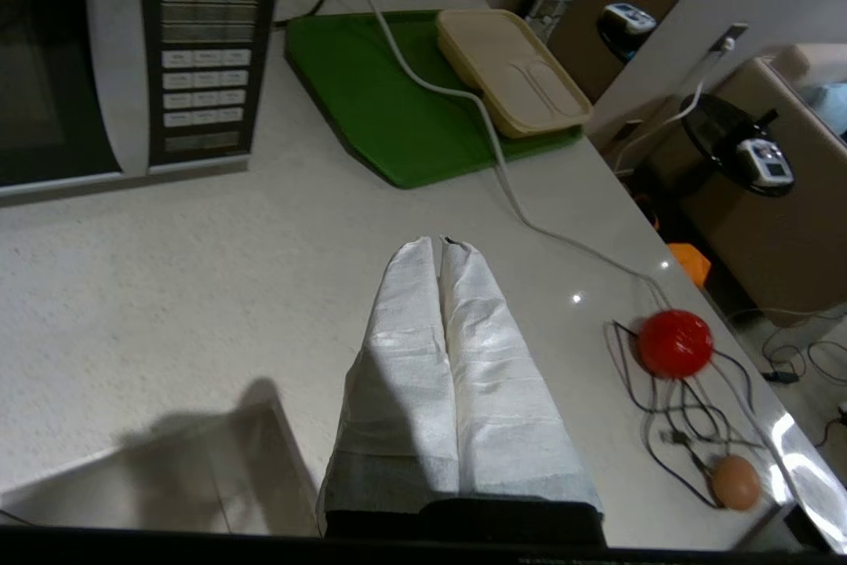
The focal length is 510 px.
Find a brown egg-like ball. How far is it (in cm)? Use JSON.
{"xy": [736, 482], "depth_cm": 51.4}
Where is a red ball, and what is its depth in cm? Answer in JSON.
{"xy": [675, 342], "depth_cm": 54.3}
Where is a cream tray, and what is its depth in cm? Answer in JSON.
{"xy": [510, 71], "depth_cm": 71.2}
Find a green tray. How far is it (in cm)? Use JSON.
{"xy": [393, 101], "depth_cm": 65.4}
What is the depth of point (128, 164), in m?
0.424
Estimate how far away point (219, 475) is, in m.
0.382
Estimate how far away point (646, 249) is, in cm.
68.7
